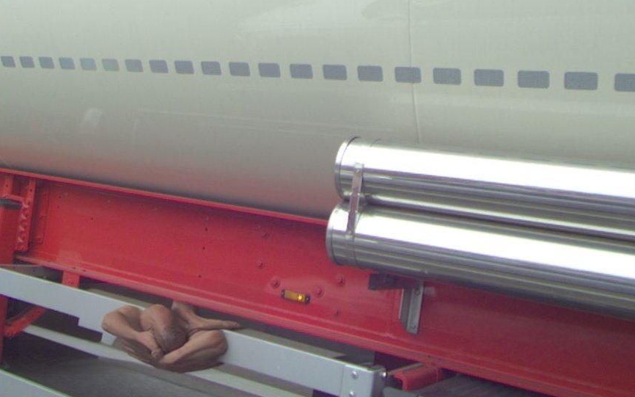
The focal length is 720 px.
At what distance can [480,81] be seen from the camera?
2.16 metres

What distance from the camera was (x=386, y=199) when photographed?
2672 millimetres

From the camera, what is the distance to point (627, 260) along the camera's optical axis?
3683 millimetres

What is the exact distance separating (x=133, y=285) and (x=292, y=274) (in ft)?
2.52

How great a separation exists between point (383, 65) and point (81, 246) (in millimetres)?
1912

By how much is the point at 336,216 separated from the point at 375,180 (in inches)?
13.9

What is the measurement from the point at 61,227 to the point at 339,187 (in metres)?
1.59

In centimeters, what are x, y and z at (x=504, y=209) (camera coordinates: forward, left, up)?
(243, -62, -4)

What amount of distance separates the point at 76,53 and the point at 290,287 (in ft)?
4.13

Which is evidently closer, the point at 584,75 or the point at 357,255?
the point at 584,75

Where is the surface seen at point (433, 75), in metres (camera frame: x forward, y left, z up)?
(2.18, -0.35, 0.35)

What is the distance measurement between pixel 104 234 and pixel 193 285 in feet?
1.53

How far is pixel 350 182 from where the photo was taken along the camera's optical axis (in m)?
2.69

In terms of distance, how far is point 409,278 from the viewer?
2640mm

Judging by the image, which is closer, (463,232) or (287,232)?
(463,232)

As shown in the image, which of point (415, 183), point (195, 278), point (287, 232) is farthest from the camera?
point (195, 278)

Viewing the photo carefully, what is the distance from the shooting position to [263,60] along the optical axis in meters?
2.46

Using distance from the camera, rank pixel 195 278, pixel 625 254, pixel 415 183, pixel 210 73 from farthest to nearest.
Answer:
pixel 625 254
pixel 195 278
pixel 210 73
pixel 415 183

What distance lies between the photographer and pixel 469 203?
8.19 feet

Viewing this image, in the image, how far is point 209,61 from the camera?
264 centimetres

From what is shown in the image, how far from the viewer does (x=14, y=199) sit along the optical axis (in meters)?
3.66

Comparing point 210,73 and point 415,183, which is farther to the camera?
point 210,73

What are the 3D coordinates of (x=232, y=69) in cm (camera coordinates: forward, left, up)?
(263, 31, 45)
